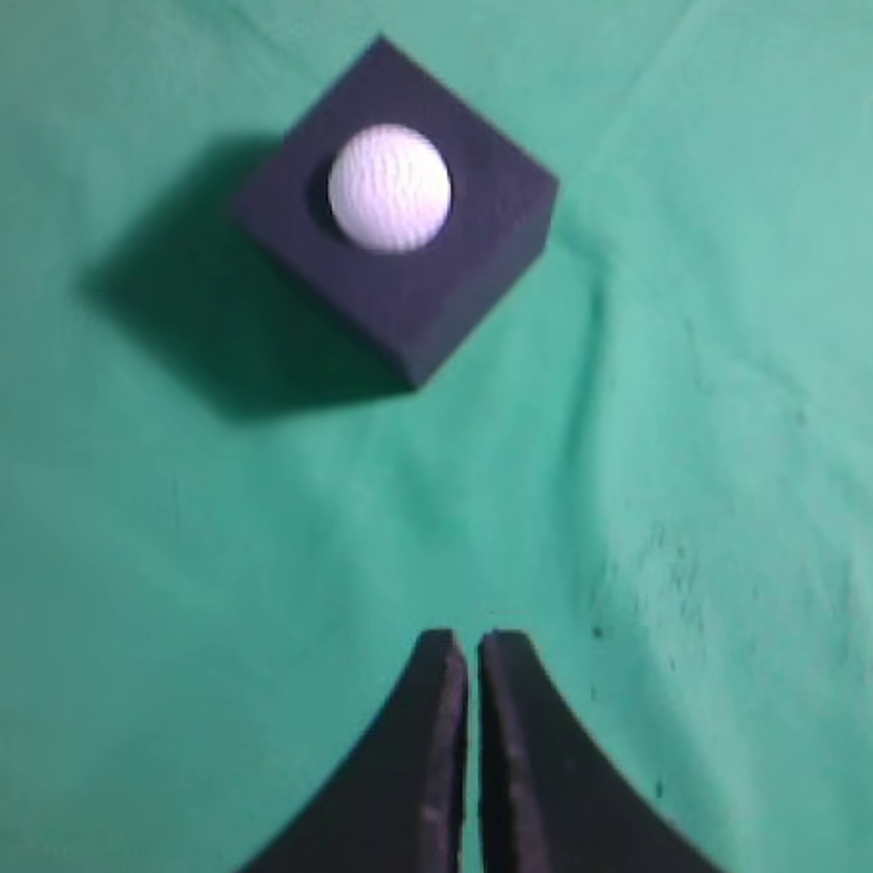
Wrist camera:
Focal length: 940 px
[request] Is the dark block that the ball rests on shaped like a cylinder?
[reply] No, it's shaped like a cube.
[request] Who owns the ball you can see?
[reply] I can't tell from the photo.
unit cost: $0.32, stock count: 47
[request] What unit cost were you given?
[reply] $0.32
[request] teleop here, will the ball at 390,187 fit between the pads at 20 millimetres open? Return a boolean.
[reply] False
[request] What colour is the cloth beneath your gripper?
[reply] The cloth is green.
